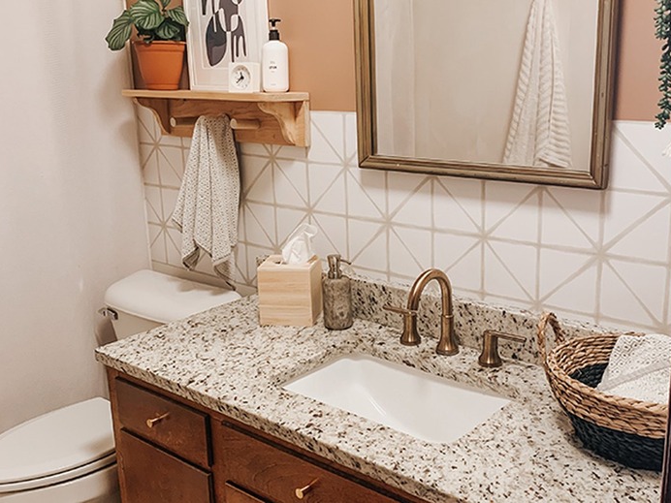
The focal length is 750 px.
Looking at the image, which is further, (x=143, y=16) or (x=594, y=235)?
(x=143, y=16)

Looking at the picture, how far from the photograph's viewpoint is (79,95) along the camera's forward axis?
221cm

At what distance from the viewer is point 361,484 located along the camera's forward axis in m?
1.24

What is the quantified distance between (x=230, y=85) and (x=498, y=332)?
0.91 m

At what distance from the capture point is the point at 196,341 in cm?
170

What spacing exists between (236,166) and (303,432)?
0.93 metres

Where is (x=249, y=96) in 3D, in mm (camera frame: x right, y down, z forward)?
(-203, -367, 1777)

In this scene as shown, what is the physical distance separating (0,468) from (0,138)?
34.8 inches

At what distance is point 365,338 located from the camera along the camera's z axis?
1696 mm

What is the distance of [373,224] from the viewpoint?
1800mm

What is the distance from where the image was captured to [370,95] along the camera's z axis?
1.70 m

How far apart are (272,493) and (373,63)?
94 centimetres

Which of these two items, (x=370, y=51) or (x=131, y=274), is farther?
(x=131, y=274)

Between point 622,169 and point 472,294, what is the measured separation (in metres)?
0.43

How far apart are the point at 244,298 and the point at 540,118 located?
92 cm

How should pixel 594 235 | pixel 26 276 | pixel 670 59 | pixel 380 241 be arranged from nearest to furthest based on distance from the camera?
pixel 670 59 < pixel 594 235 < pixel 380 241 < pixel 26 276

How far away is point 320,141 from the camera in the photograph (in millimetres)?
1853

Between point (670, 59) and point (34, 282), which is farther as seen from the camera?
point (34, 282)

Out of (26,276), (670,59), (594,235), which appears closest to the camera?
(670,59)

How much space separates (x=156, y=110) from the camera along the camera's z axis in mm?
2154

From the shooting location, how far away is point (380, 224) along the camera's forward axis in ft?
5.86

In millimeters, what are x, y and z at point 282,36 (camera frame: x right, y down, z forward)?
(-132, -536, 1871)

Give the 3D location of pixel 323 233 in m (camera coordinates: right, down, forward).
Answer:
(-0.03, -0.05, 1.92)
